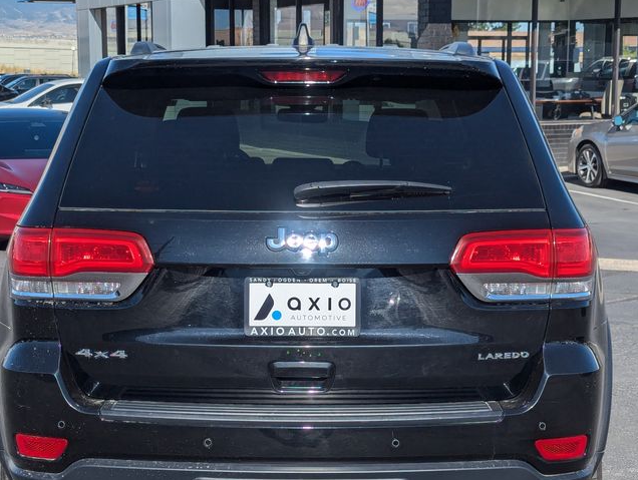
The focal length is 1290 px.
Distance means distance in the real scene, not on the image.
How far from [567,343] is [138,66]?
5.16 ft

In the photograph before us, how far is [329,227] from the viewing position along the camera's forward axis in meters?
3.69

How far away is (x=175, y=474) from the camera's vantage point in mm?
3684

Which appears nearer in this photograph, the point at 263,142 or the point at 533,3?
the point at 263,142

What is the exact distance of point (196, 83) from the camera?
4043 millimetres

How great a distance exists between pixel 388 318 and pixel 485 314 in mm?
280

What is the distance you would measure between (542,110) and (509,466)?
893 inches

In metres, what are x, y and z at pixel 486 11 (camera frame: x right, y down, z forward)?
(3.12, -4.27, 24.29)

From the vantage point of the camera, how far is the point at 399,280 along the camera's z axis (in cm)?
371

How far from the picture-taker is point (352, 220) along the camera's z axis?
370cm

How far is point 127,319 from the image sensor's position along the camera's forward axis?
3694 mm

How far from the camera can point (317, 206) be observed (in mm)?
3715

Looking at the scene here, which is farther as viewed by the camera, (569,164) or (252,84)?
(569,164)

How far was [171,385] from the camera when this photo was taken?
146 inches

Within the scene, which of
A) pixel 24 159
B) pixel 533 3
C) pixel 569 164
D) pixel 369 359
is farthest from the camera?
pixel 533 3

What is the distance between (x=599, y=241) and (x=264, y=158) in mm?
10663

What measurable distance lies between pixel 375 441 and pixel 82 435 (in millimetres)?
852

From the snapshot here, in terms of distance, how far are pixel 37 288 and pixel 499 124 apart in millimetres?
1494

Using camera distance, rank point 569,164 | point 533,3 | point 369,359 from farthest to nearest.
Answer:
point 533,3 > point 569,164 > point 369,359

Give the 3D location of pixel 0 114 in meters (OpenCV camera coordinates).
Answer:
(-3.72, -1.46, 14.98)

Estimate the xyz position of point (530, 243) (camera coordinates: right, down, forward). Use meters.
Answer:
(0.62, 0.01, 3.78)

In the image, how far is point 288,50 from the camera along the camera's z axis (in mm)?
4236
